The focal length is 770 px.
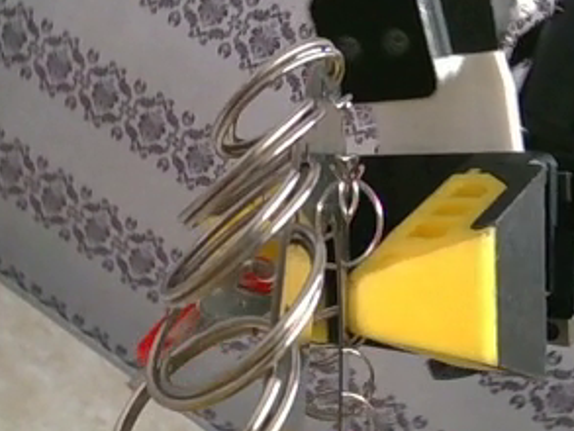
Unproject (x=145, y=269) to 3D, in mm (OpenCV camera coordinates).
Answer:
(-151, 57, 818)

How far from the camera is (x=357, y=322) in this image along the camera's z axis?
0.186 metres

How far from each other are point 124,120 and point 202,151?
90mm

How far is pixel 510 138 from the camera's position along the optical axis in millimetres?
256

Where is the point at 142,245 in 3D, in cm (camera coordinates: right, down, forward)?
(-15.4, 3.2, 81.3)

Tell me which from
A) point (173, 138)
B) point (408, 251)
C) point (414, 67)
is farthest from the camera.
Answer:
point (173, 138)

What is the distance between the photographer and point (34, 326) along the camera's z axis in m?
0.745

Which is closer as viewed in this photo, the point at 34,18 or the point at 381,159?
the point at 381,159

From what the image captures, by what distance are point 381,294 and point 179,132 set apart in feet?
2.003

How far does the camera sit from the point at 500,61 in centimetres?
24.9

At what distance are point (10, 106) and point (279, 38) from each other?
30.8cm

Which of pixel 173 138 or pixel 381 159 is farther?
pixel 173 138

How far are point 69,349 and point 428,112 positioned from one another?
0.572 metres

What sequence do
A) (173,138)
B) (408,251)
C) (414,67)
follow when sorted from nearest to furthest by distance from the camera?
(408,251) < (414,67) < (173,138)

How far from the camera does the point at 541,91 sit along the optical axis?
0.996 feet

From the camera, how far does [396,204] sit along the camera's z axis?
25.8 centimetres

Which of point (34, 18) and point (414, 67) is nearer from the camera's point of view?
point (414, 67)

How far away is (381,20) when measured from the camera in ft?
0.805

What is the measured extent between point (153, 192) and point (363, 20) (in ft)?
1.877

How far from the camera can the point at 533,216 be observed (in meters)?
0.211

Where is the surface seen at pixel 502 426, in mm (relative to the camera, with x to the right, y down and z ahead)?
(207, 202, 758)

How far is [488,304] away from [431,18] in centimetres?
9.7

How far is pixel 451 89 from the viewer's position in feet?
0.839
